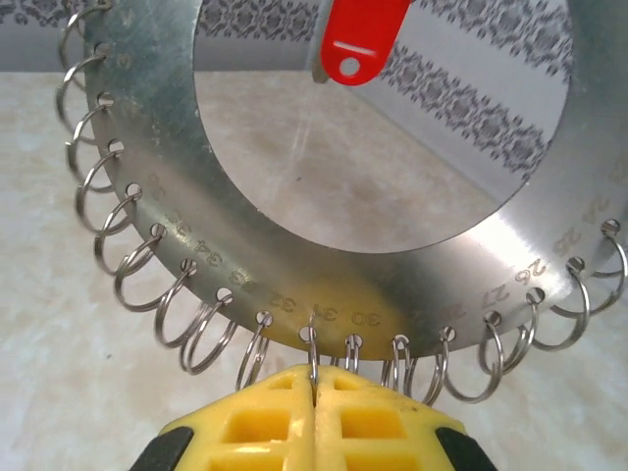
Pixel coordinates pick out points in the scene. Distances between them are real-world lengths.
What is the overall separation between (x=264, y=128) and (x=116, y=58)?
473 millimetres

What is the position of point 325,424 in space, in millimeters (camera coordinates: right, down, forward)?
(2, 31, 65)

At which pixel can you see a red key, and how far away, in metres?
(358, 39), 0.104 metres

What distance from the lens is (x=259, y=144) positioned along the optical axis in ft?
1.68

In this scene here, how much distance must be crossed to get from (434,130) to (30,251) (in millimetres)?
594

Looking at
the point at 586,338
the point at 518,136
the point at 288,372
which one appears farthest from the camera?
the point at 518,136

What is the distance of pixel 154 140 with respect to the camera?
0.320 ft

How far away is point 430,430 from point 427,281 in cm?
5.0

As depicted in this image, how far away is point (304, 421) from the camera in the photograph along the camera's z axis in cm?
6.6

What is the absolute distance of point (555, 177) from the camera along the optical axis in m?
0.10

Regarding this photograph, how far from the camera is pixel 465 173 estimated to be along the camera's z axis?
61.3cm

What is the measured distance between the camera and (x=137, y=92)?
0.09 metres

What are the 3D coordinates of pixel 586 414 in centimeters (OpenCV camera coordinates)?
(23.8, 15.3, 33.4)

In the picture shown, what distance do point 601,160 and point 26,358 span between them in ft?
1.04

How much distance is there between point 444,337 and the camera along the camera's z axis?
10.7cm

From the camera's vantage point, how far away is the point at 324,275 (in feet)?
0.35

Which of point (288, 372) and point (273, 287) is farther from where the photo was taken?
point (273, 287)

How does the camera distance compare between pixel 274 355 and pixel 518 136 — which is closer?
pixel 274 355
